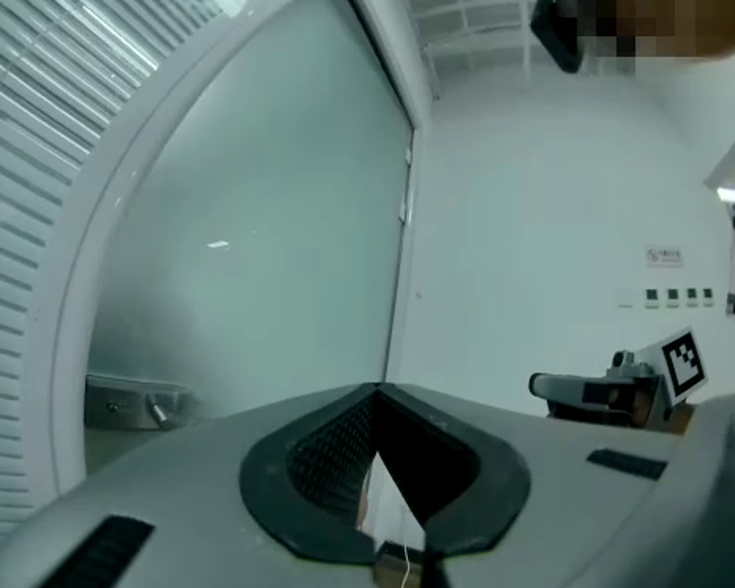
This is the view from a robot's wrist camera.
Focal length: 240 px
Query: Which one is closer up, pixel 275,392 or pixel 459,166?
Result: Pixel 275,392
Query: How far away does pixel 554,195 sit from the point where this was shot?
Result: 100.6 centimetres
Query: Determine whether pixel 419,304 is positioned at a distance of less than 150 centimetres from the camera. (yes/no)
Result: Yes
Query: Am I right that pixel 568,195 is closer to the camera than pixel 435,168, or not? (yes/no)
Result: Yes
